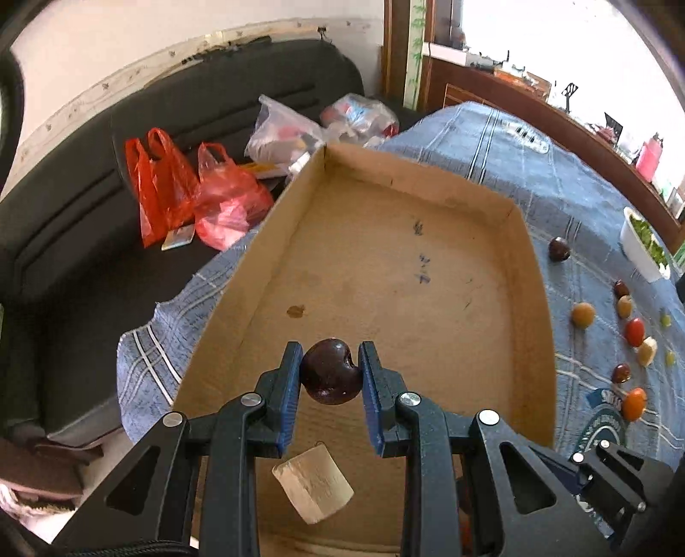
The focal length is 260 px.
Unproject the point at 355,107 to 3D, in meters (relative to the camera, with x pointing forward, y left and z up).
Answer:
(0.744, -0.087, 0.580)

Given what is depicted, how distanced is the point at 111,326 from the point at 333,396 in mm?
782

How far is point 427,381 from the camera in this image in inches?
5.70

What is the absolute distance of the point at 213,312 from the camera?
0.408 ft

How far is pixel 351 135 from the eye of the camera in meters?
0.77

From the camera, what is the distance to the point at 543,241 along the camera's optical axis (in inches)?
8.95

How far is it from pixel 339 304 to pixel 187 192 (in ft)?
2.51

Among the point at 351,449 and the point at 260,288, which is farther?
the point at 260,288

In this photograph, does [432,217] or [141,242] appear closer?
[432,217]

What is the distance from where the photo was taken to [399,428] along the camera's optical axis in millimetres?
69

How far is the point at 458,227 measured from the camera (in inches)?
8.76

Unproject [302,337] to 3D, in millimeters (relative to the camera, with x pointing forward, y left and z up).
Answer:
(158, 17, -34)

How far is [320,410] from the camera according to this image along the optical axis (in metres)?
0.13

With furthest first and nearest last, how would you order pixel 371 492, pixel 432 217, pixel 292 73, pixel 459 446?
pixel 292 73 → pixel 432 217 → pixel 371 492 → pixel 459 446

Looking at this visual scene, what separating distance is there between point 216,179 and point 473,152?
56.2 centimetres

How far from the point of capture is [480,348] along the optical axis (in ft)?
0.52

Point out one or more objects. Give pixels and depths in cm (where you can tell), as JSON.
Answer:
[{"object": "white bowl", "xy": [638, 249]}, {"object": "blue checked cloth", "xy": [557, 180]}, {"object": "shallow cardboard tray", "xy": [428, 266], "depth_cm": 19.4}]

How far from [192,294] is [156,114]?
2.748 ft
